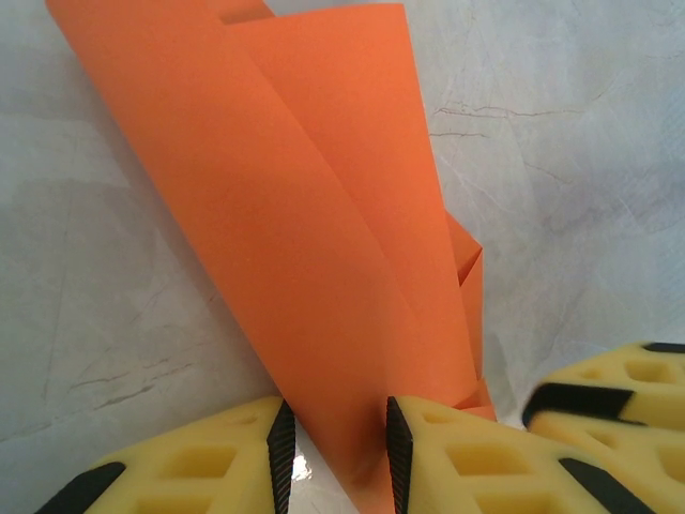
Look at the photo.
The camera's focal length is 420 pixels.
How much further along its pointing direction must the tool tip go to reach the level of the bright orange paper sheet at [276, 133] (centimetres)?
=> approximately 1.2 centimetres
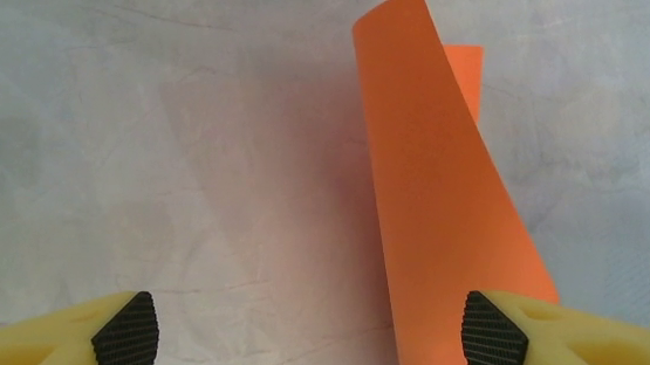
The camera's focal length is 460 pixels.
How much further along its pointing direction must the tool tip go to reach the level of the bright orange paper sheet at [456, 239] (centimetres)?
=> approximately 4.9 centimetres
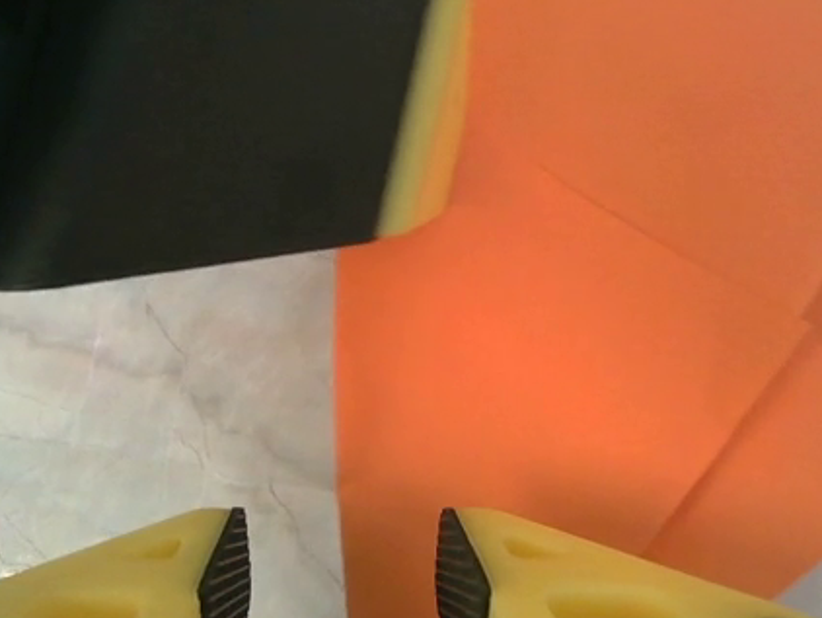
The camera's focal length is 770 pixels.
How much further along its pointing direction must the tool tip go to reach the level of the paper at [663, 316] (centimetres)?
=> approximately 4.3 centimetres
